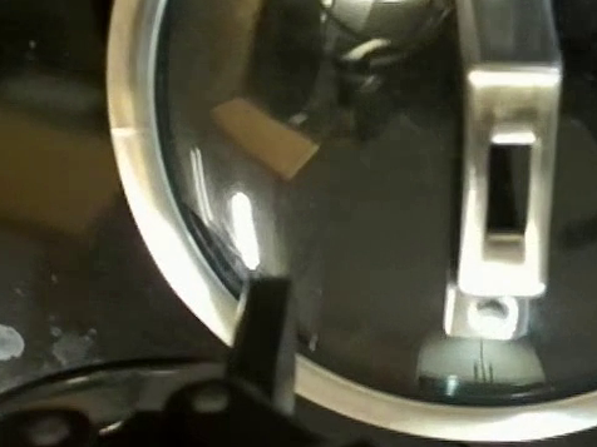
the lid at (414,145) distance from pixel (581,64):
43 millimetres
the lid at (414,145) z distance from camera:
218 millimetres
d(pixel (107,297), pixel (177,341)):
22 millimetres
